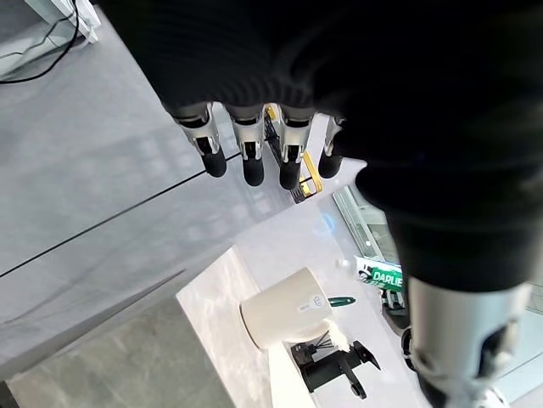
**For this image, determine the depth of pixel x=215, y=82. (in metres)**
0.094 m

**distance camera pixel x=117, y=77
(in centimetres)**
62.1 cm

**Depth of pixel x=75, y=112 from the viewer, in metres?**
0.610 m

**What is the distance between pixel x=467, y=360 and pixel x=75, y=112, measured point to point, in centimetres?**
79.4 cm

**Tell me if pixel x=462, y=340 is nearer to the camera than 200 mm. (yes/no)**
Yes

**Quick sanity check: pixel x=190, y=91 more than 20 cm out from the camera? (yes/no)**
No

